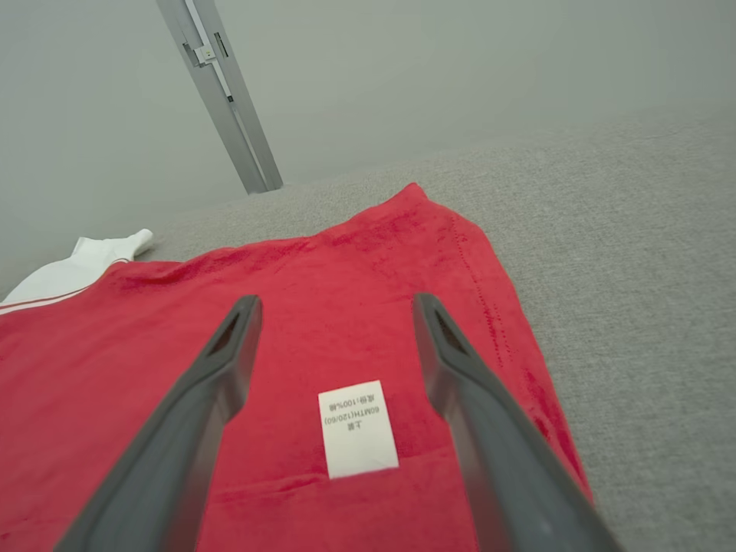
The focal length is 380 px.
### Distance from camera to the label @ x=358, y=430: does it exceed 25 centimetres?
Nope.

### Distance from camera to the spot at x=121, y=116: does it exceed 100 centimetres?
Nope.

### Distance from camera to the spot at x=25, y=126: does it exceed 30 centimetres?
Yep.

